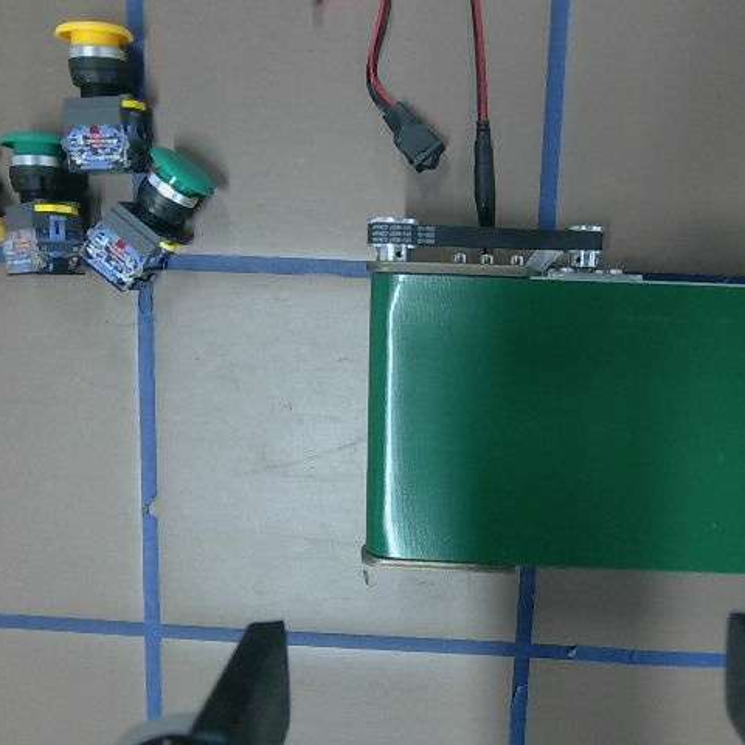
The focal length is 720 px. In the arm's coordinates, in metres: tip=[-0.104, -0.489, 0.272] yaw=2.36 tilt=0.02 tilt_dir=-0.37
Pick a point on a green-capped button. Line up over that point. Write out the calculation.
Green-capped button: pixel (173, 166)
Spot straight below the gripper: (479, 437)
Offset right in the image ≈ -0.163 m
Offset up in the image ≈ 0.146 m
Image right, in the arm's axes = (cos(yaw), sin(yaw)) = (cos(2.36), sin(2.36)) = (-0.710, 0.704)
Image up, in the arm's axes = (-sin(yaw), cos(yaw)) = (-0.704, -0.710)
Move = offset right × image right + offset up × image up = -0.163 × (-0.710, 0.704) + 0.146 × (-0.704, -0.710) = (0.013, -0.218) m
New position = tip + move = (-0.104, -0.489) + (0.013, -0.218) = (-0.091, -0.707) m
Length of the move = √(0.013² + (-0.218)²) = 0.218 m
Lined up before the move (within 0.02 m)? 0.218 ≥ 0.02, so no
